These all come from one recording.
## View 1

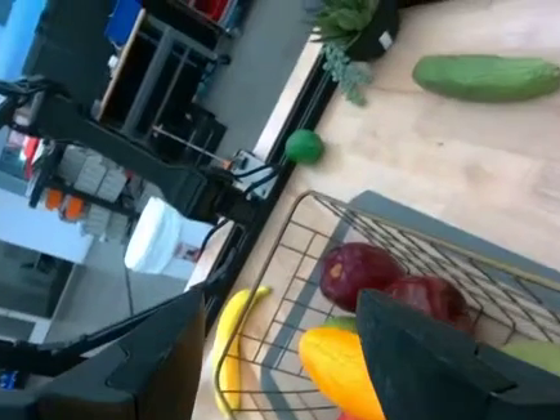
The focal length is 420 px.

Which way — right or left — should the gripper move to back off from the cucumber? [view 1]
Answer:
left
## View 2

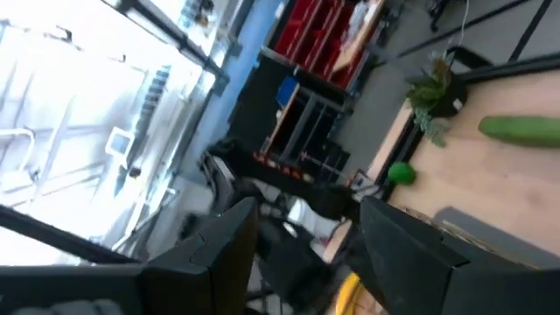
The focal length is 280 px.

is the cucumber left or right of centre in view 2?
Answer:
right
